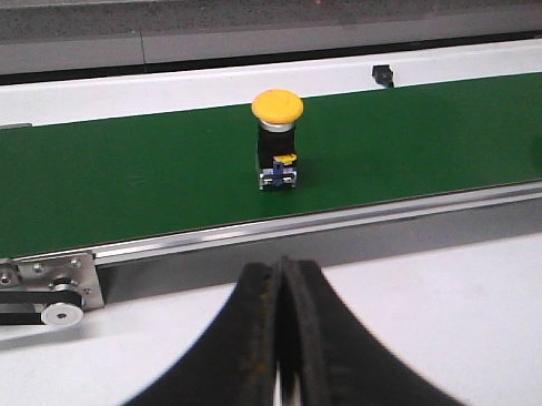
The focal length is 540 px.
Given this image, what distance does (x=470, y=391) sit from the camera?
0.397 metres

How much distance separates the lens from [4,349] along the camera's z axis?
0.409 meters

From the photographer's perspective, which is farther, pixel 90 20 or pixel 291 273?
pixel 90 20

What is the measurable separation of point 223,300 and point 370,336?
1.205 ft

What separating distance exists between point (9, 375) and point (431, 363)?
0.994ft

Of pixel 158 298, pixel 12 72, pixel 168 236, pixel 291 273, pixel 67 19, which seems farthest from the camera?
pixel 12 72

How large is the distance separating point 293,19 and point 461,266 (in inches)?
14.07

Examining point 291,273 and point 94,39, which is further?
point 94,39

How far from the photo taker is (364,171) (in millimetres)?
453

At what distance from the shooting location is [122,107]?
619 mm

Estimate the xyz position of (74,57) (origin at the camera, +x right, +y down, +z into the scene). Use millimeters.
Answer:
(-232, -173, 642)

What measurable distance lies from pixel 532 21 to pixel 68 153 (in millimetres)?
635

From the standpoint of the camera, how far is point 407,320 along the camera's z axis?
0.435 m

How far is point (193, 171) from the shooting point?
44.9 cm

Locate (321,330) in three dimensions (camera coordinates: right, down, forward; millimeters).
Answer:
(8, 20, 88)

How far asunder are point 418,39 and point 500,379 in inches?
18.69

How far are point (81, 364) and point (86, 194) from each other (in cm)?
12.5

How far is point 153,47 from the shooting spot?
0.650 m

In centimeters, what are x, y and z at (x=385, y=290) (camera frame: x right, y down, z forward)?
(9.5, 7.2, 45.5)

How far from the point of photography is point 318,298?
0.100m

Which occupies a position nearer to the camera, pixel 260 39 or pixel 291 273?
pixel 291 273

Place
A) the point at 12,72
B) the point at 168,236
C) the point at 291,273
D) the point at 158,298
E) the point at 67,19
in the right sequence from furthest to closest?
the point at 12,72, the point at 67,19, the point at 158,298, the point at 168,236, the point at 291,273

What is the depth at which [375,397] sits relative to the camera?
69 mm
